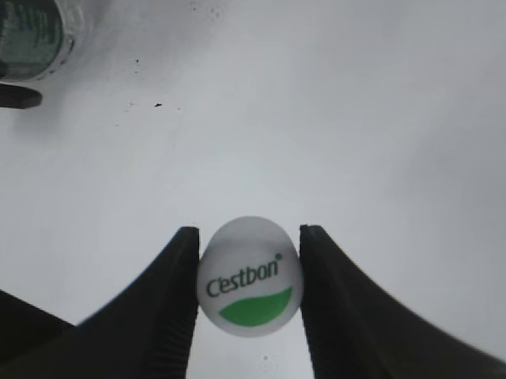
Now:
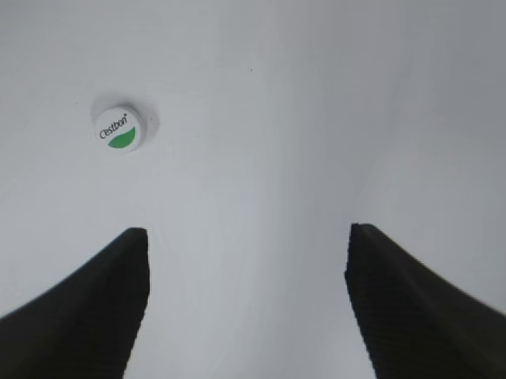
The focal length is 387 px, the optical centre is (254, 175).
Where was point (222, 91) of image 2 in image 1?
[475, 176]
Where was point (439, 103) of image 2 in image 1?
out of view
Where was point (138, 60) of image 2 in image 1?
[404, 111]
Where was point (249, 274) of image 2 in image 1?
hidden
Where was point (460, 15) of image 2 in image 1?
out of view
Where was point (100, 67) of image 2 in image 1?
[360, 103]
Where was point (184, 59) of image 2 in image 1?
[454, 129]
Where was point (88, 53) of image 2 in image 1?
[356, 84]
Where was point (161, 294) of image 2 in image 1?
[298, 340]
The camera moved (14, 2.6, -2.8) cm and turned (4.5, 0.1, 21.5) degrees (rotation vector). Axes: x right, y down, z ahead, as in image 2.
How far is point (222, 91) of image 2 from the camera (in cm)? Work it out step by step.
Same point in image 1: (475, 176)
Lens distortion: small
With the camera's turn undone = (475, 176) rotated by (-4.5, -0.1, -21.5) degrees = (464, 125)
Shift in x = 464 - 222 = 242 px
Pixels from centre = 464 - 254 = 210 px
Depth = (focal length · move right - pixels from centre · move ahead) / shift = (387 · 14 - 210 · (-2.8)) / 242 = (5418 - (-588)) / 242 = 6006 / 242 = 24.8 cm
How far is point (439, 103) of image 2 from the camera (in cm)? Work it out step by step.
Same point in image 1: out of view, so can't triangulate
Depth ≈ 25.1 cm
